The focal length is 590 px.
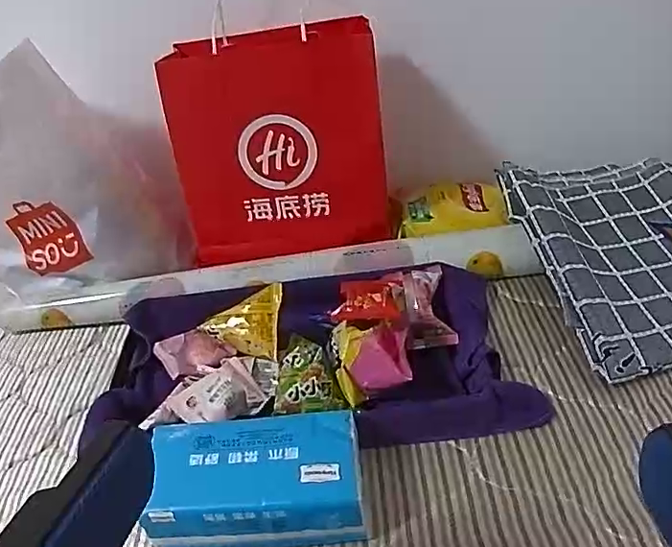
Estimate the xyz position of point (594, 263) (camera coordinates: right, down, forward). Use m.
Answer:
(0.261, -0.009, 0.558)

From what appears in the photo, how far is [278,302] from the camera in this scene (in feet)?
1.748

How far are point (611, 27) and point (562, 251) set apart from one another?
343 mm

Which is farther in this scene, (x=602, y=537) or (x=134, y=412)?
(x=134, y=412)

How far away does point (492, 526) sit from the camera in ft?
1.246

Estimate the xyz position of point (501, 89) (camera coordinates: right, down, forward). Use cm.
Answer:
(20.8, -23.3, 70.3)

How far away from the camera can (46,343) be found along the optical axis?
63.7 cm

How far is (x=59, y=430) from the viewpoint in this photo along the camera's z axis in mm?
516

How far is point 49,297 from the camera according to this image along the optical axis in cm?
63.9

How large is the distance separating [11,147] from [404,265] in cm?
43.2

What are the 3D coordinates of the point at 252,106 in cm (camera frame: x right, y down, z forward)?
(-8.8, -17.0, 58.6)

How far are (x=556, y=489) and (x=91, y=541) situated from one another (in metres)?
0.389

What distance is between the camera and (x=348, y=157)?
614 millimetres

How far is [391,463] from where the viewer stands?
1.462ft

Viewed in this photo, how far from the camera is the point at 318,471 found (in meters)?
0.375

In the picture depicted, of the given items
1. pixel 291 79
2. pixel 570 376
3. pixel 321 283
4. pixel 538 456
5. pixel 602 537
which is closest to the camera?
pixel 602 537

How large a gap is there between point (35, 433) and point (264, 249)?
0.326 metres

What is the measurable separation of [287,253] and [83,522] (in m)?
0.596

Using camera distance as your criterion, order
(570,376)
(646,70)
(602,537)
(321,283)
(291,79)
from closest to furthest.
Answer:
(602,537), (570,376), (291,79), (321,283), (646,70)

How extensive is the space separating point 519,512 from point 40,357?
52.8 cm

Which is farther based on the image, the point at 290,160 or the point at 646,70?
the point at 646,70

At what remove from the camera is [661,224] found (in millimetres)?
602

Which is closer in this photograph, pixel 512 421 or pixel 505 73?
pixel 512 421
